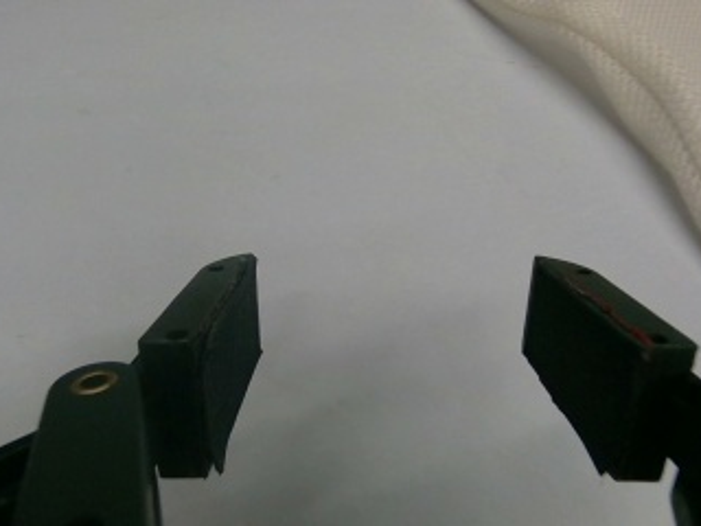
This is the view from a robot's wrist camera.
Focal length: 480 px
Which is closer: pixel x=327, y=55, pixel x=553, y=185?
Pixel x=553, y=185
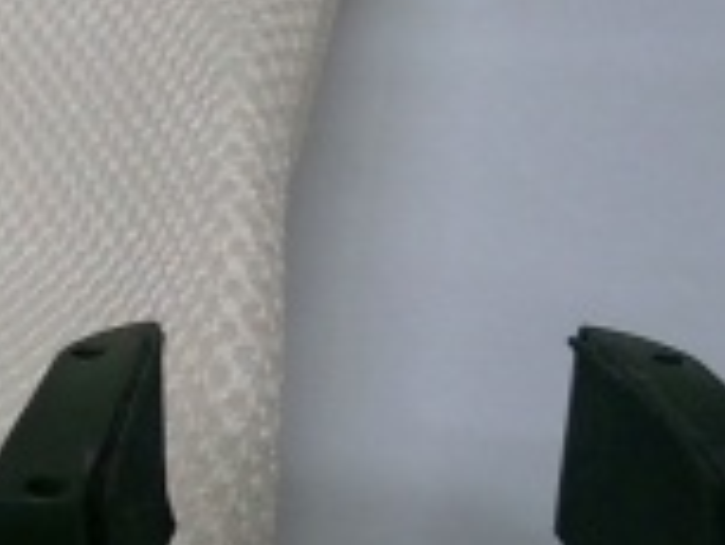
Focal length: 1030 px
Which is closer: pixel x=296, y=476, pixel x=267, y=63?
Pixel x=296, y=476
